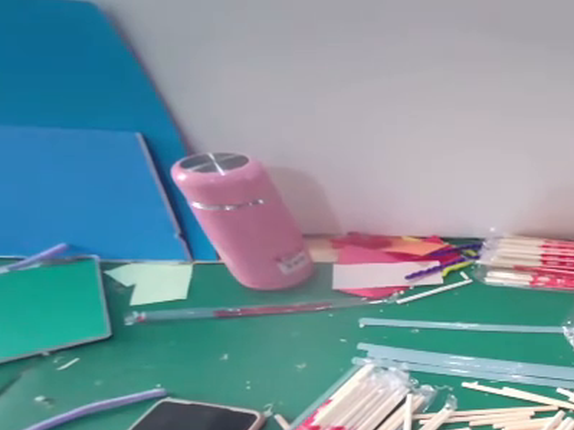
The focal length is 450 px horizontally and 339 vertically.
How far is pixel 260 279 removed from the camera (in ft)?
1.542

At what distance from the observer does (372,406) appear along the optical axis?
303 millimetres

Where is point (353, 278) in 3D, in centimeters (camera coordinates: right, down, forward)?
(5.1, 7.4, 47.2)

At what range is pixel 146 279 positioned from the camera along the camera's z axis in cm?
54.0

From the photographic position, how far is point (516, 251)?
17.17 inches

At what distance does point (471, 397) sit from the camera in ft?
0.974

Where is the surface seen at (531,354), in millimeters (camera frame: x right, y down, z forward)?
(175, 135, 319)

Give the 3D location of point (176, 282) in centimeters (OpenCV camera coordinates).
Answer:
(-10.1, 8.7, 52.8)

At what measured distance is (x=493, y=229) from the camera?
487 mm

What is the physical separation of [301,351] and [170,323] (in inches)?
4.85

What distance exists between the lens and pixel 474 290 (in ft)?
1.349

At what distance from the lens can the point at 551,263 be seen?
0.409m

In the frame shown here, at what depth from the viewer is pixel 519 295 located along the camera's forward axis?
1.245 ft
